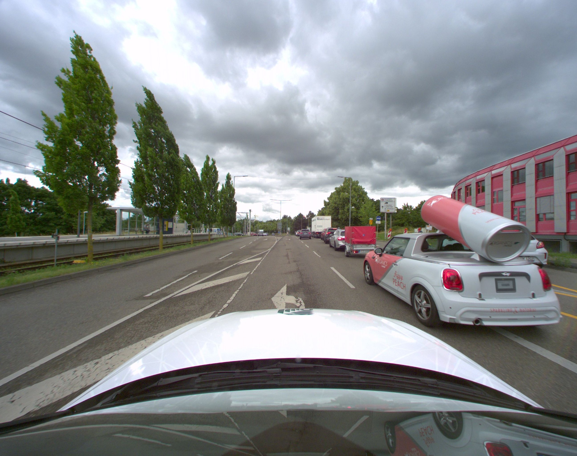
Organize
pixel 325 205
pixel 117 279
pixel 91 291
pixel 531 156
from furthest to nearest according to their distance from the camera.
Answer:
pixel 325 205 > pixel 531 156 > pixel 117 279 > pixel 91 291

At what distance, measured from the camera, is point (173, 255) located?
40.7ft

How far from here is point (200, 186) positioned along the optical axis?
2051cm

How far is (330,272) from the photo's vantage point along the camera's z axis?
291 inches

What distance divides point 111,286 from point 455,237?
798 cm

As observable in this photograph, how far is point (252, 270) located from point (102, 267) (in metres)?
5.66

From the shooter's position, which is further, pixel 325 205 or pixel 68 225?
pixel 325 205

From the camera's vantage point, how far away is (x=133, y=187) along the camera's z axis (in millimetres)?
14244

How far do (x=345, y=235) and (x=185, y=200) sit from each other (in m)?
16.2

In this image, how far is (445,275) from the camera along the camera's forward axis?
3.05 metres

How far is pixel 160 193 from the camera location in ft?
48.5

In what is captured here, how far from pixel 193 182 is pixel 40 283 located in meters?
14.9

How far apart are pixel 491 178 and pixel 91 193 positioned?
32169 mm

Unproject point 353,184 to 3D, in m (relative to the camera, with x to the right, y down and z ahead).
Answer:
(12.86, -8.71, 45.61)

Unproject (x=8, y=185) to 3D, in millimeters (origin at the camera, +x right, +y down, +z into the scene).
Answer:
(-43467, -6190, 33008)

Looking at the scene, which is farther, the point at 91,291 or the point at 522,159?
the point at 522,159

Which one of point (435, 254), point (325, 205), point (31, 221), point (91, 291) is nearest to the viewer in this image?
point (435, 254)

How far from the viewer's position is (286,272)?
7362 mm

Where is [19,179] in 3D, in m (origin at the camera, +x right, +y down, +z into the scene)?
(-43.75, -7.52, 34.63)

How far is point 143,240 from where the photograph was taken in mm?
21946

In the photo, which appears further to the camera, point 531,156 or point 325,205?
point 325,205

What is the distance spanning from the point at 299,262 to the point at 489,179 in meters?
25.2

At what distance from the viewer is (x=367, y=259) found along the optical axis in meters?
5.88
